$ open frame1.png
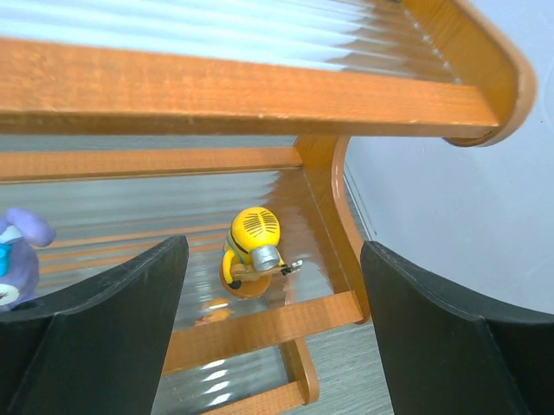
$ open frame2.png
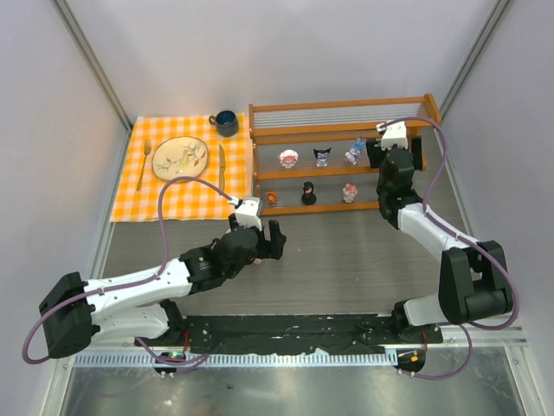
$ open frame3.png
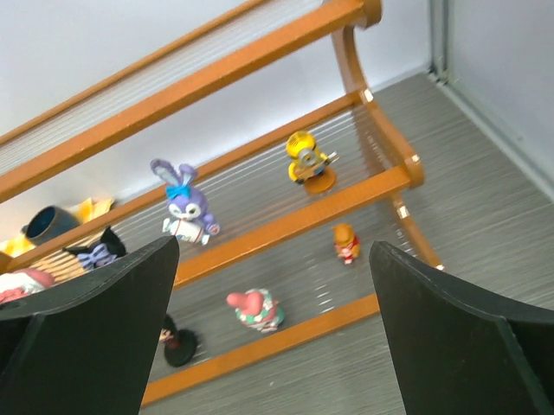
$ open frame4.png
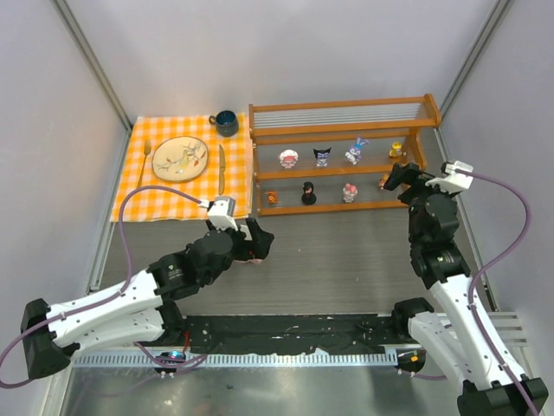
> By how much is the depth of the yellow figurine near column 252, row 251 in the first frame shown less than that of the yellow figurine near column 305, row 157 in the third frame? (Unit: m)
0.114
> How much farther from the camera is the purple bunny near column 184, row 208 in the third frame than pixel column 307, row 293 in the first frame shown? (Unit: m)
0.072
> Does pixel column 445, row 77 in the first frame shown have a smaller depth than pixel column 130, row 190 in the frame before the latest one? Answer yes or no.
yes
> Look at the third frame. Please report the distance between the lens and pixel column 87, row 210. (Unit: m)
0.698
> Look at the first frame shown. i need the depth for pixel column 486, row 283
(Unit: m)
0.353
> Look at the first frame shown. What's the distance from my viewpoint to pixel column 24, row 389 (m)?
0.060
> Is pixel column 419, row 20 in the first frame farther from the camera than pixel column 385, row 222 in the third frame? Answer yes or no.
no
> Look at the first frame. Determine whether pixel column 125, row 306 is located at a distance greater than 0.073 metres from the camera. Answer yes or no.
yes
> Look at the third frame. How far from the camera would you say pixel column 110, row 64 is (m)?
0.521
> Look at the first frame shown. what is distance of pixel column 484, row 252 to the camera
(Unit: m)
0.354
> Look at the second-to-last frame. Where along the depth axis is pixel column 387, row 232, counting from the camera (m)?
0.428
